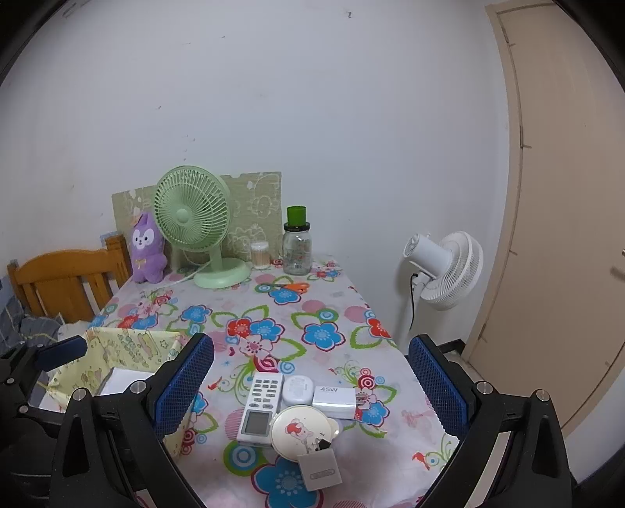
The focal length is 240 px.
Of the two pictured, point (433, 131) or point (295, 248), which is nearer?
point (295, 248)

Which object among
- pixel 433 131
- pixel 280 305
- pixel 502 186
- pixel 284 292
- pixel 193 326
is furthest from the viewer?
pixel 502 186

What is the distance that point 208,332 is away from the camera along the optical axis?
1.437 ft

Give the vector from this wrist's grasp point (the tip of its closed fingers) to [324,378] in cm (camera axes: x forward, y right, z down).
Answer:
(21.8, 2.1, 13.6)

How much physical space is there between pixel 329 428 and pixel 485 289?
1235 millimetres

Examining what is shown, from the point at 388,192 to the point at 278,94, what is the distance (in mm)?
489

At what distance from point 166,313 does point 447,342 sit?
138.8 cm

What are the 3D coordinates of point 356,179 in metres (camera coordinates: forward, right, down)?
(0.741, 0.149, -0.286)

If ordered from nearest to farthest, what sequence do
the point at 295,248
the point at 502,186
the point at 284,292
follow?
the point at 284,292, the point at 295,248, the point at 502,186

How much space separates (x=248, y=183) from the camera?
0.69m

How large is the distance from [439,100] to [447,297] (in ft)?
2.37

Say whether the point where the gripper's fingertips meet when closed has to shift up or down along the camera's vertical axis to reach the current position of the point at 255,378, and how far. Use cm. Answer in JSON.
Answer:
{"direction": "down", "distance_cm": 12.7}

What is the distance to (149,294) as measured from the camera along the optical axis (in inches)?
22.30

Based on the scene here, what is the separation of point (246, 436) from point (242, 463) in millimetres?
39

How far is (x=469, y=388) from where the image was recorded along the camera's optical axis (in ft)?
0.21

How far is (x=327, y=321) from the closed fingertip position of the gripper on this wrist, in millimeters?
366

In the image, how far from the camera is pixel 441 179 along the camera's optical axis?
78.7 cm

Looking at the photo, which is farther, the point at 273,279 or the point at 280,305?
the point at 273,279

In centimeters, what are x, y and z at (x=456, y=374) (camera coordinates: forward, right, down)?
(7.4, 5.7, 4.2)

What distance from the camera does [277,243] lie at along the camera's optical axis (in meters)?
0.78

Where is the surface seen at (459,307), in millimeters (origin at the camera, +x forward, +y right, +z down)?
(1090, 790, 212)

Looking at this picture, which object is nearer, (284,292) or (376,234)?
(284,292)

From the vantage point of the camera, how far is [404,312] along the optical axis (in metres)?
1.02

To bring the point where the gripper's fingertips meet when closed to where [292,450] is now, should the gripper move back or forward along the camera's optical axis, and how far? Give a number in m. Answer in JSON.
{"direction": "forward", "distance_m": 0.085}

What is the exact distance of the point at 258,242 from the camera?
2.349 ft

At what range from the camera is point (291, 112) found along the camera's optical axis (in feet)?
2.01

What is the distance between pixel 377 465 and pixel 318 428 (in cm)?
9.1
